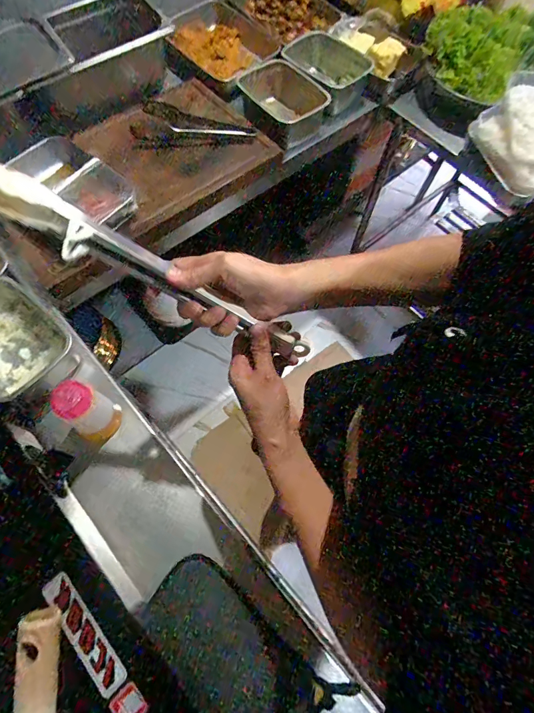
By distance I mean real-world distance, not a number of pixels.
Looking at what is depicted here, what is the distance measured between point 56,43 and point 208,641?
1.027 metres

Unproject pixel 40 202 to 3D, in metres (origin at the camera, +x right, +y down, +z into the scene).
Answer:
(-0.201, -0.138, 0.336)

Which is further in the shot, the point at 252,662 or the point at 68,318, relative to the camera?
the point at 68,318

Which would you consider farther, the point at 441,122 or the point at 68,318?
the point at 441,122

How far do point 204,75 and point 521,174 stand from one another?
68.5 centimetres

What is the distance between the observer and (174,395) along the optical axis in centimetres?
65.8

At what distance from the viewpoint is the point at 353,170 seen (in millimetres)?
1446

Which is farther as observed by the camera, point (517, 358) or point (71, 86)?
point (71, 86)

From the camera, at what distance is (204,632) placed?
50.5 centimetres

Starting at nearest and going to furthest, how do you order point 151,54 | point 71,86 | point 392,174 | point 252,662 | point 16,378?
point 252,662, point 16,378, point 71,86, point 151,54, point 392,174

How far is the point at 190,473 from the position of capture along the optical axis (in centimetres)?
57.6

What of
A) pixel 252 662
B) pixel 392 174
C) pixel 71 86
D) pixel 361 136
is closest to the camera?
pixel 252 662

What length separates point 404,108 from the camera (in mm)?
840

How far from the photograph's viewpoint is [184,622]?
0.504m

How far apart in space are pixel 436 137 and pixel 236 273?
71.5 centimetres

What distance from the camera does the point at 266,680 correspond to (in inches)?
19.47

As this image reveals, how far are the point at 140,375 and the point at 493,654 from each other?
574 mm

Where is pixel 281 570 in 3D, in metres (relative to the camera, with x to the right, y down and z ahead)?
(0.018, 0.280, 0.542)

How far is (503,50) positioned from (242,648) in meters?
1.093

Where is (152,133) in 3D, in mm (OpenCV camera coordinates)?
(-234, -453, 761)

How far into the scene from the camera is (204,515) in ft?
1.815

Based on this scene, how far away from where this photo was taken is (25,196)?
13.02 inches

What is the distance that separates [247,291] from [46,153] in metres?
0.615
